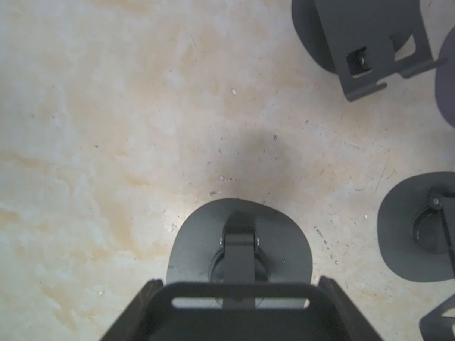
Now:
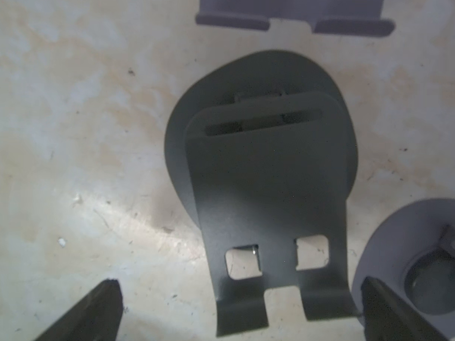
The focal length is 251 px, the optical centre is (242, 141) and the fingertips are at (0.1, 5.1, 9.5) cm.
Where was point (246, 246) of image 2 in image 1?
[358, 50]
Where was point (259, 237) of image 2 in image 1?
[365, 39]
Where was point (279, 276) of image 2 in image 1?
[383, 67]
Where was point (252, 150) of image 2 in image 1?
out of view
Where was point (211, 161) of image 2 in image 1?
out of view
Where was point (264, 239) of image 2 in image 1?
[369, 40]
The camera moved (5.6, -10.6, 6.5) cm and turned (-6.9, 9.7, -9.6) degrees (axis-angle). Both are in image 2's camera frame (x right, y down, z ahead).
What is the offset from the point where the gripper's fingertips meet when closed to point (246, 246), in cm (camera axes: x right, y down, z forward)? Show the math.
Same point in image 1: (358, 50)
Lens distortion: small
With the camera's turn undone = (358, 50) rotated by (6.9, -9.7, 9.6) degrees = (329, 39)
Shift in y = 39 − 246 = -207 px
Pixels from centre = 39 − 141 = -102 px
Depth = (focal length × move down − pixels from centre × move ahead) / shift = (251 × (-10.6) − (-102) × 6.5) / (-207) = (-2660.6 − (-663)) / (-207) = -1997.6 / (-207) = 9.7 cm
Right of the camera ≈ 0.1 cm
Down from the camera ≈ 3.8 cm
From the fingertips = (right, down, depth) − fingertips = (0.1, 3.8, 9.7) − (0.1, 5.1, 9.5) = (0.0, -1.3, 0.2) cm
Between the fingers? maybe
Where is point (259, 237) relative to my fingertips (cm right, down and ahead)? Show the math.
Same point in image 1: (365, 39)
Lens distortion: small, but non-square pixels can throw off triangulation
Depth ≈ 10.2 cm
Right of the camera ≈ 0.7 cm
Down from the camera ≈ 3.6 cm
From the fingertips = (right, down, depth) − fingertips = (0.7, 3.6, 10.2) − (0.1, 5.1, 9.5) = (0.6, -1.5, 0.7) cm
Between the fingers? maybe
